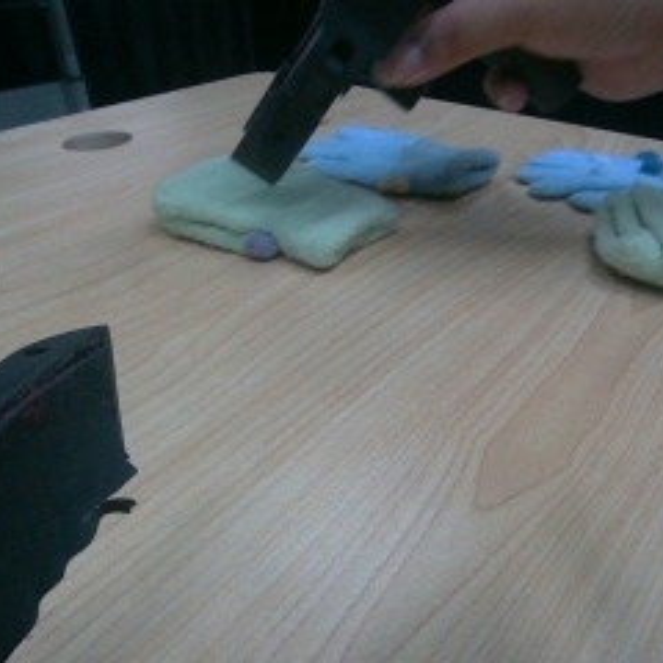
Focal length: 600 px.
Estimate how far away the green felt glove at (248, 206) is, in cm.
29.6
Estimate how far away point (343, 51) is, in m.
0.238
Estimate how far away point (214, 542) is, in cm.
15.4
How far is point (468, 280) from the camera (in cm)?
26.5
